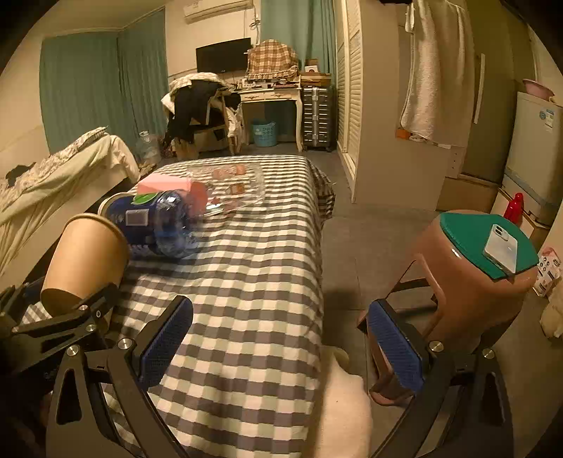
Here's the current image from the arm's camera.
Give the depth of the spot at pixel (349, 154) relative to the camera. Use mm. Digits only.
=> 1732
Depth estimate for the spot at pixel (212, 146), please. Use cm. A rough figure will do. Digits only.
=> 226
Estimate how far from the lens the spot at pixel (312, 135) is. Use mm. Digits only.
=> 2078
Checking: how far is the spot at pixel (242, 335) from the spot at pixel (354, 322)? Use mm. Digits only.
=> 640
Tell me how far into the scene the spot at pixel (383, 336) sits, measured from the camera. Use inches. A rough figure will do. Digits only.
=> 3
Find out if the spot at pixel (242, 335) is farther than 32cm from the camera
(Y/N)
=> N
